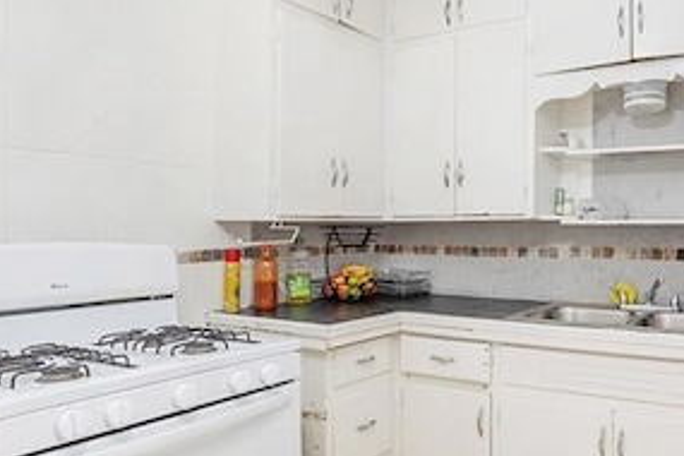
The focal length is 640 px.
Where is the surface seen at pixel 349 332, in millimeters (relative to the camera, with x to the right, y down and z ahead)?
(48, 365, 2291)

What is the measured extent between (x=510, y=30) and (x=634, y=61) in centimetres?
56

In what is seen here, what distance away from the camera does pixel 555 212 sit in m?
2.63

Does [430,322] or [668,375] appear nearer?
[668,375]

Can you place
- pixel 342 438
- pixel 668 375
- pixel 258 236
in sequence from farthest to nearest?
pixel 258 236, pixel 342 438, pixel 668 375

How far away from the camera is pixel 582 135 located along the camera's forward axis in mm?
2646

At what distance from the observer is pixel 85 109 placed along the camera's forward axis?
2.28 metres

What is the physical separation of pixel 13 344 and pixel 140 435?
63 centimetres

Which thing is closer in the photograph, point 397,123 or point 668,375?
point 668,375

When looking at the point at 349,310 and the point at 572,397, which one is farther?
the point at 349,310

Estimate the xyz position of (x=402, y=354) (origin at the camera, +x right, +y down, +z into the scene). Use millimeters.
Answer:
(256, 492, 2512)

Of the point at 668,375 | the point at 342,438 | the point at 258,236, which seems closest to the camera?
the point at 668,375

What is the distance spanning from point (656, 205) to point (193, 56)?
193 cm

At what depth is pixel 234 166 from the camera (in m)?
2.61

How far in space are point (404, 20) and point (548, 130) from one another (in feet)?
2.79

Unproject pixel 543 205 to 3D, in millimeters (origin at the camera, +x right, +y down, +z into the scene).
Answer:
(859, -97, 2571)

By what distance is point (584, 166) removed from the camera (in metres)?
2.65

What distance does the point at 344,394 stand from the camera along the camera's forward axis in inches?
91.0

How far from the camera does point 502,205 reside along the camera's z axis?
2.58 m

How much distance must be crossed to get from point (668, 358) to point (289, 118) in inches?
64.1

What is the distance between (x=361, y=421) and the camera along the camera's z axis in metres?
2.37

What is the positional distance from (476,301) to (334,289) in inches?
25.4

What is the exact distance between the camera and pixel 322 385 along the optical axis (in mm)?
2253
